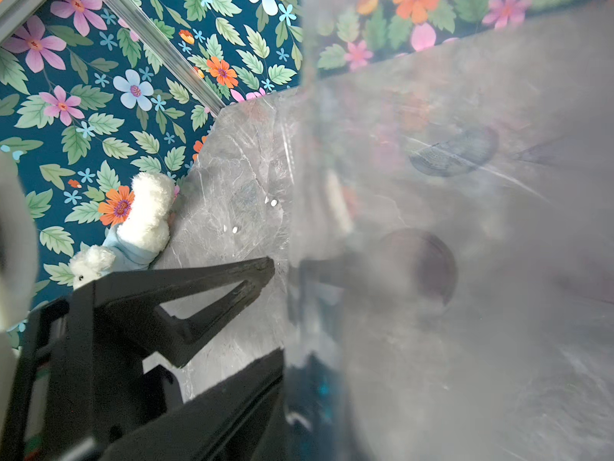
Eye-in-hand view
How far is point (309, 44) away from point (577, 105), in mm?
453 mm.
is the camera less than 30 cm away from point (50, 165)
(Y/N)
N.
